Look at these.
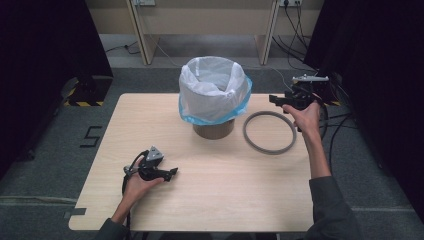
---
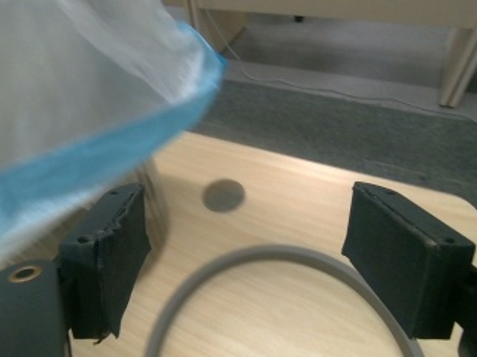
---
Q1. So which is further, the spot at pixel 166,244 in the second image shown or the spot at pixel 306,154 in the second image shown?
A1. The spot at pixel 306,154 in the second image shown

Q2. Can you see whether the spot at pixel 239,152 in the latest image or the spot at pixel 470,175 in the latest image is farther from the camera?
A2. The spot at pixel 470,175 in the latest image

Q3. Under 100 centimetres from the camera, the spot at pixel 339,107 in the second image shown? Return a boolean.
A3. False

